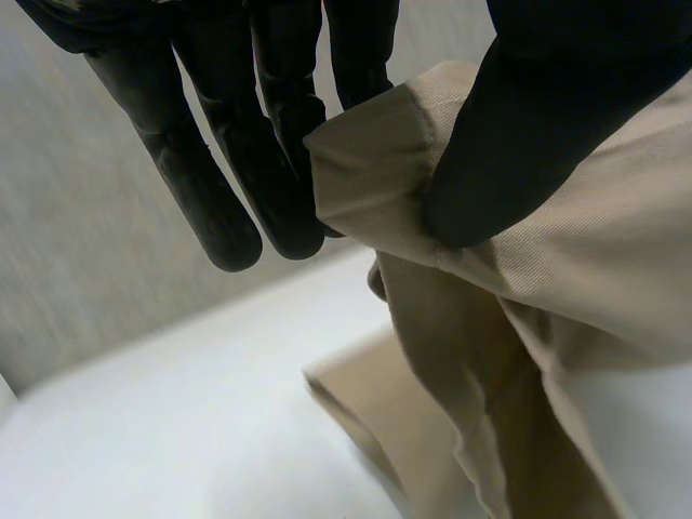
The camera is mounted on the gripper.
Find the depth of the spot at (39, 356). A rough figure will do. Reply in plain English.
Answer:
Close to 71 cm.
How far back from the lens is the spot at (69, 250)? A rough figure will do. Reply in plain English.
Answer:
I'd estimate 69 cm.
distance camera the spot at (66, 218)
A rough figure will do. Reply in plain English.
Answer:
The spot at (66, 218) sits about 68 cm away.
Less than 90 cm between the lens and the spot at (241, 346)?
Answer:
yes
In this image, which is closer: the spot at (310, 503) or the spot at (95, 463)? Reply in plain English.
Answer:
Closer: the spot at (310, 503)
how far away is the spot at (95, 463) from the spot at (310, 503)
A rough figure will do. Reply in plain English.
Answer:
approx 27 cm
